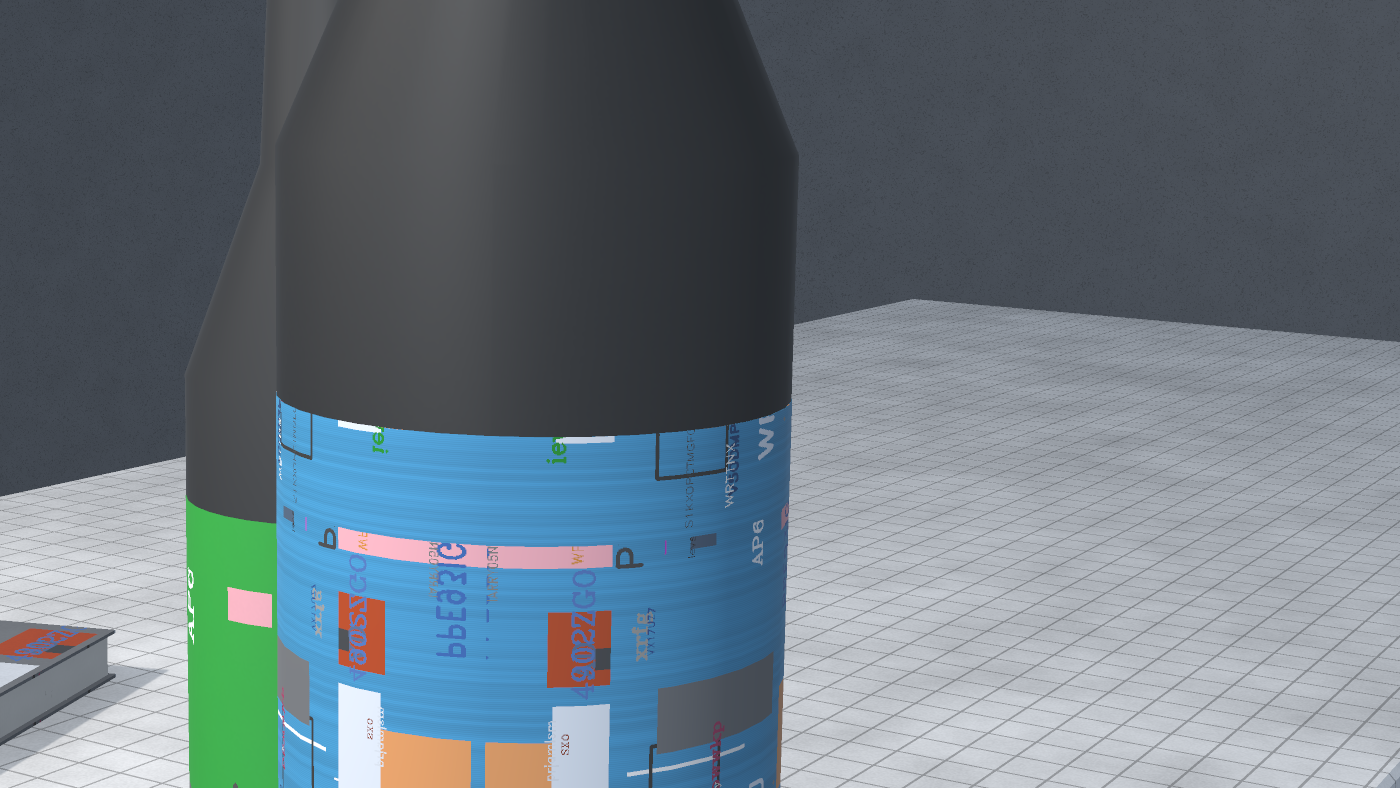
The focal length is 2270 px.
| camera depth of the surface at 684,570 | 310 mm |
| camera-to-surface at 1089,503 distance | 1001 mm |
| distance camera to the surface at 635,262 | 299 mm |
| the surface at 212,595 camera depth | 413 mm |
